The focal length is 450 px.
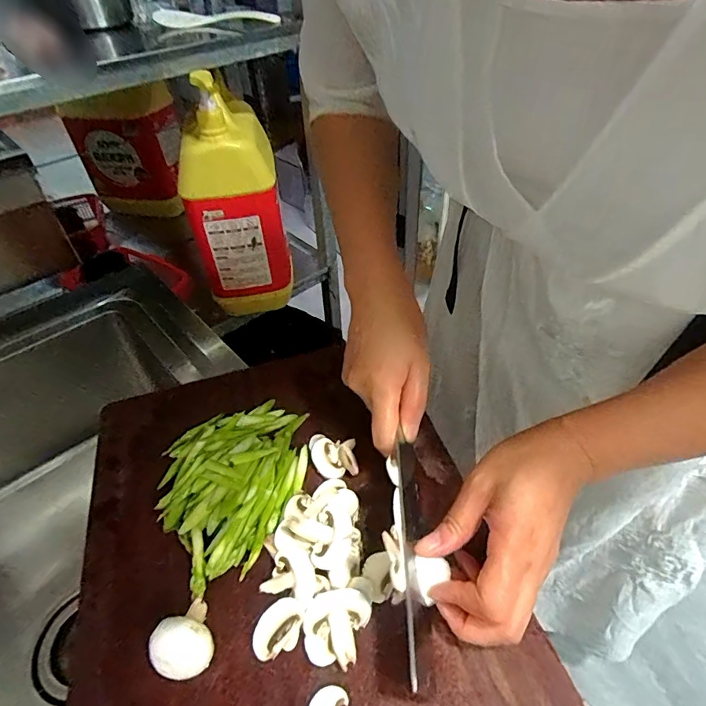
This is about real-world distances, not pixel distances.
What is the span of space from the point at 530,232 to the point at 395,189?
19.2cm

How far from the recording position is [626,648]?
74.4 cm

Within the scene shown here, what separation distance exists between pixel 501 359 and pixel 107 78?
0.533 meters

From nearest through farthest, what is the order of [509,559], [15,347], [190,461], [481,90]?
[481,90], [509,559], [190,461], [15,347]

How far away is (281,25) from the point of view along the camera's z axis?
611mm

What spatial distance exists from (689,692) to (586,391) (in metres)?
0.815

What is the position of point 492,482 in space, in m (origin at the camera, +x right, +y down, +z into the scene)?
(0.086, 0.080, 0.277)

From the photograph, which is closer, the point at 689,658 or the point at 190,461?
the point at 190,461

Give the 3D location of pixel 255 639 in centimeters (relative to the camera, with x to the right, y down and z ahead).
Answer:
(-6.0, 17.6, 27.5)

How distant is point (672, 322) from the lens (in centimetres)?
32.8

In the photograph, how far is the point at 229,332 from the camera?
83.8 centimetres

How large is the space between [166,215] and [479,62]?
95.9cm

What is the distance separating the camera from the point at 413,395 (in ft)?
1.090

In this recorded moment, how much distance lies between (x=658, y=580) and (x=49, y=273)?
1138 millimetres

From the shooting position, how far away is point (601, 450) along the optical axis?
0.928ft

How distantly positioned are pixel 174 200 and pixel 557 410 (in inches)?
36.92

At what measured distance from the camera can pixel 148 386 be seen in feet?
2.100

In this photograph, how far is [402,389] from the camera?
0.330 meters

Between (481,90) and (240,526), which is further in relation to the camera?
(240,526)

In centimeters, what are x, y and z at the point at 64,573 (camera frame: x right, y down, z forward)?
(-35.1, 26.9, 54.6)

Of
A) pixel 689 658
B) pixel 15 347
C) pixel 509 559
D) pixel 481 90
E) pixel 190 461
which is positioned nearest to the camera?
pixel 481 90

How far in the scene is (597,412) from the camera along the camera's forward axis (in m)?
0.293
